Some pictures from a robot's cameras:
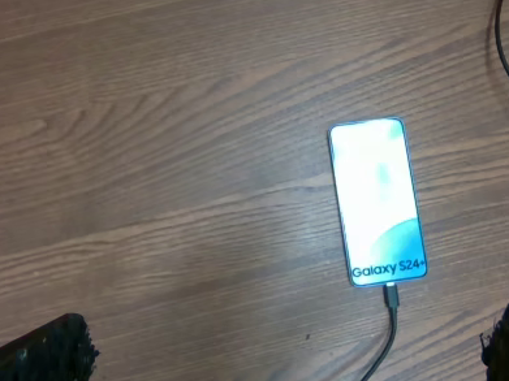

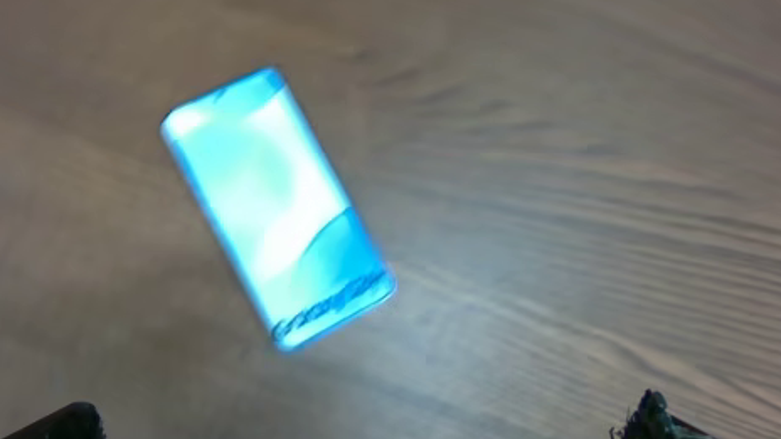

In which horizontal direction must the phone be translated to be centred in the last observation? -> right
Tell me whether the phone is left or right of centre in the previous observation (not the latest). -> right
